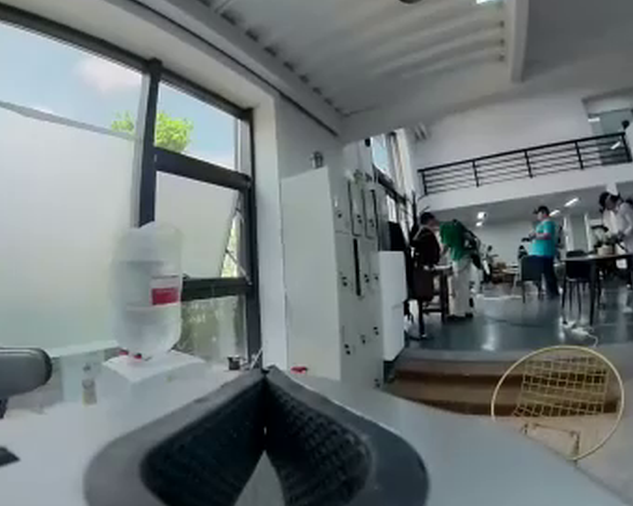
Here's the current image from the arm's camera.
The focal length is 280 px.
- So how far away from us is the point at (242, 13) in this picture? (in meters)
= 1.451
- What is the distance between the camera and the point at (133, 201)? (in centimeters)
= 134.7
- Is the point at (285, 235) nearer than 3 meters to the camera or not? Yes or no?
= yes
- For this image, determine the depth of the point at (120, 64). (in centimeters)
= 124.5
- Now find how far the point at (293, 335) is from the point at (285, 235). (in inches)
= 27.6
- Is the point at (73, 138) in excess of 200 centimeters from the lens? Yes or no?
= no
